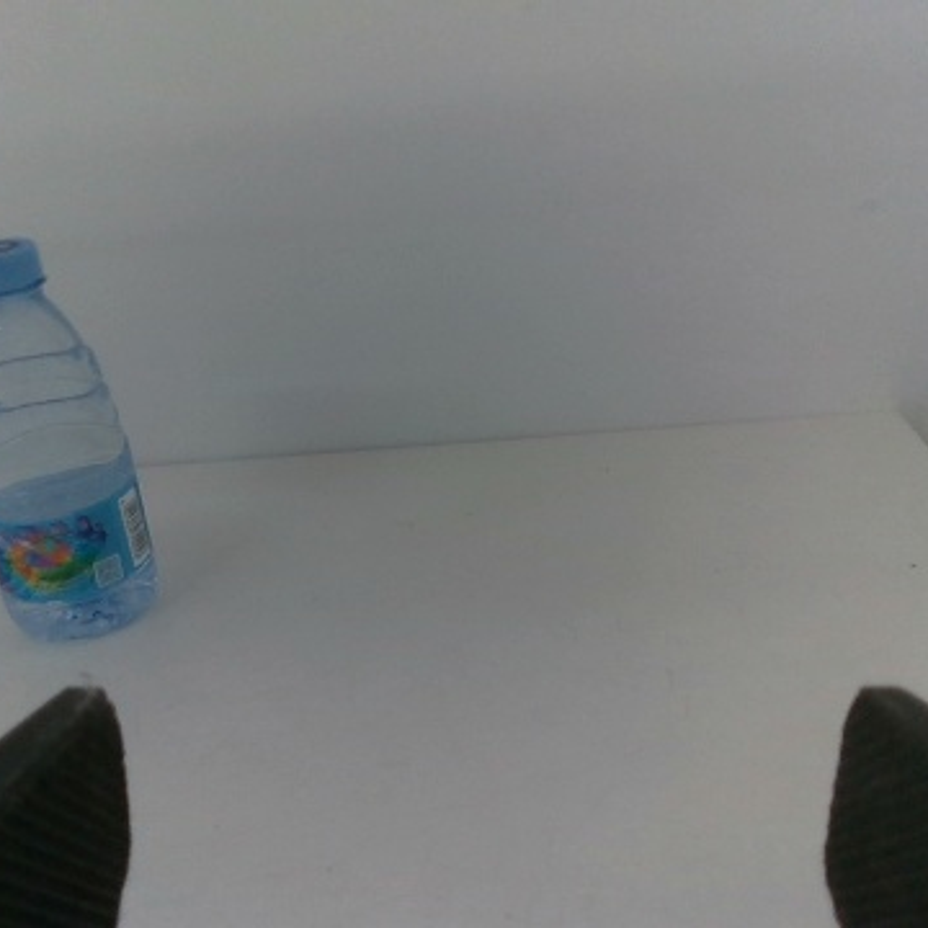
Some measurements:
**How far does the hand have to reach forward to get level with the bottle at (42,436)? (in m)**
0.346 meters

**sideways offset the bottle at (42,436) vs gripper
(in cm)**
15.8 centimeters left

